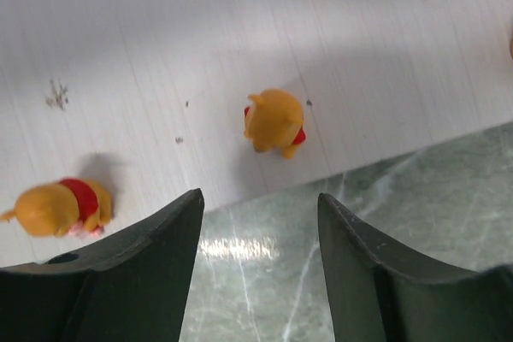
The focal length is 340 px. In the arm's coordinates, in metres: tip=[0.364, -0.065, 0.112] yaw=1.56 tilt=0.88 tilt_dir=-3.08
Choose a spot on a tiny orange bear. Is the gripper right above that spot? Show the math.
Tiny orange bear: pixel (274, 118)
Where the gripper would land: (267, 191)
Offset right in the image ≈ 0.009 m
Offset up in the image ≈ 0.034 m
Image right, in the arm's axes = (cos(yaw), sin(yaw)) = (cos(1.56), sin(1.56)) = (0.011, 1.000)
Image up, in the arm's axes = (-sin(yaw), cos(yaw)) = (-1.000, 0.011)
Move = offset right × image right + offset up × image up = 0.009 × (0.011, 1.000) + 0.034 × (-1.000, 0.011) = (-0.034, 0.009) m
Goal = tip + move = (0.364, -0.065) + (-0.034, 0.009) = (0.330, -0.056) m
Distance to move = √((-0.034)² + 0.009²) = 0.035 m
Lined up (within 0.02 m)? 0.035 ≥ 0.02, so no
